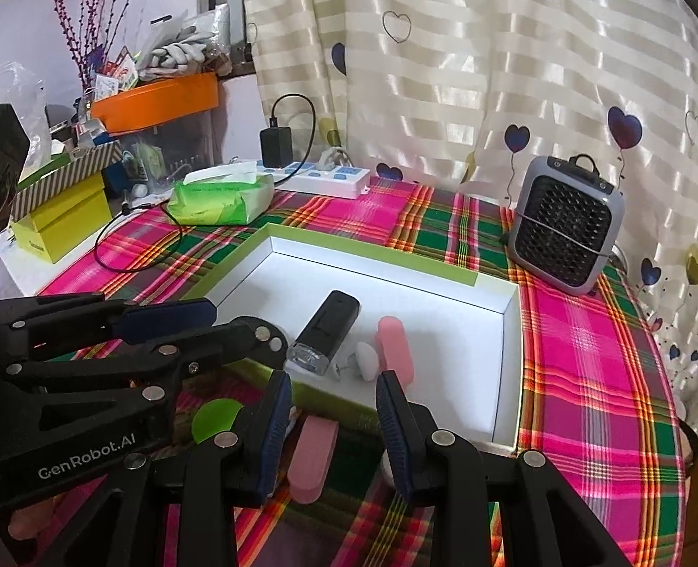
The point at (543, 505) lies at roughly 0.046 meters from the camera.
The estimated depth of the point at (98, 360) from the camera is 0.075 meters.
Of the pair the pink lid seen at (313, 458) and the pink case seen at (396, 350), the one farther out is the pink case.
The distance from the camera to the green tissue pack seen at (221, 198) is 0.357 meters.
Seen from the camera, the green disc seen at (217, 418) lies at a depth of 0.145 meters.
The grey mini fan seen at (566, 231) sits 0.260 meters from the camera.
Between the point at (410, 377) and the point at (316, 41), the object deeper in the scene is the point at (316, 41).
